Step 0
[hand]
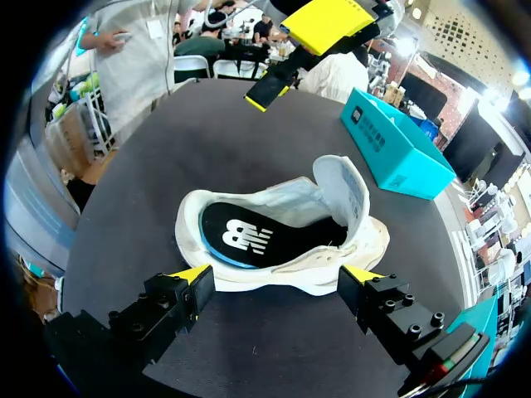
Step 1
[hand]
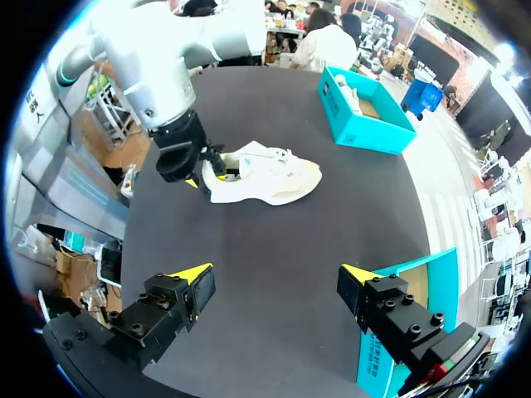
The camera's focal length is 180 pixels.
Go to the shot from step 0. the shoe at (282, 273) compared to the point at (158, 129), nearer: The shoe at (282, 273)
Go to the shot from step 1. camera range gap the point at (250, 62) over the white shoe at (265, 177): 0.761m
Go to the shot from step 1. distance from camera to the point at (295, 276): 0.373m
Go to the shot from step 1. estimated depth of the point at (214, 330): 0.303m
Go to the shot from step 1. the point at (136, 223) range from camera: 0.372m
